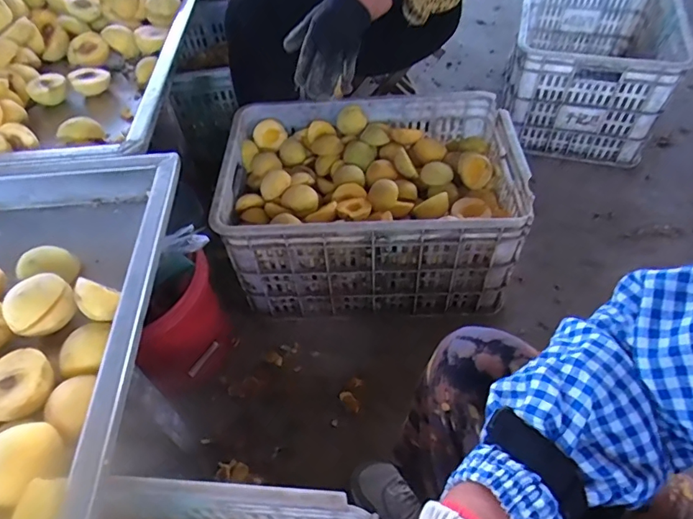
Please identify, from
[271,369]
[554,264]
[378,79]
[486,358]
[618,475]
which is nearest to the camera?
[618,475]

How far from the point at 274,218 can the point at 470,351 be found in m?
0.495

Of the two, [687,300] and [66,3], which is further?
[66,3]

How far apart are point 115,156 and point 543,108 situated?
1054 millimetres

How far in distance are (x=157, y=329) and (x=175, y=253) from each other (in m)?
0.148

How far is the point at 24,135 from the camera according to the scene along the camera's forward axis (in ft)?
2.137

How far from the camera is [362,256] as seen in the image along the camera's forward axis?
81.3 centimetres

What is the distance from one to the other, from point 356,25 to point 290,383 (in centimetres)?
65.0

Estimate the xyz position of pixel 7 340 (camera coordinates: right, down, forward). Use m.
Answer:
(-0.343, 0.082, 0.477)

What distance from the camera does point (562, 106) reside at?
48.63 inches

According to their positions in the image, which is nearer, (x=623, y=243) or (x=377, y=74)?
(x=623, y=243)

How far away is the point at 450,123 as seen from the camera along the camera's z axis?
1.018 metres

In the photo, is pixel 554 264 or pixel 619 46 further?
pixel 619 46

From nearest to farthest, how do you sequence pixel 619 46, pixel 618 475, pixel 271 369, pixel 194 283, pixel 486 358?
1. pixel 618 475
2. pixel 486 358
3. pixel 194 283
4. pixel 271 369
5. pixel 619 46

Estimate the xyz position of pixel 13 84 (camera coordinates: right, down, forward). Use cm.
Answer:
(-51.9, -27.3, 73.5)

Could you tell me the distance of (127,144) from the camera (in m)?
0.596

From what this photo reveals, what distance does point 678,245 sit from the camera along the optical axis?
1090 millimetres

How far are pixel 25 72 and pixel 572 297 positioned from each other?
1074mm

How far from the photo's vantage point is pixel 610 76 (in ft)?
4.103

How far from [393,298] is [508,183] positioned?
0.307 meters

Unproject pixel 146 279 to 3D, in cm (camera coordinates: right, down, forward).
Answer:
(-19.7, 1.9, 46.5)

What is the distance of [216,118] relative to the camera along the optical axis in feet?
3.717

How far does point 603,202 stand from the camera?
120.0 cm
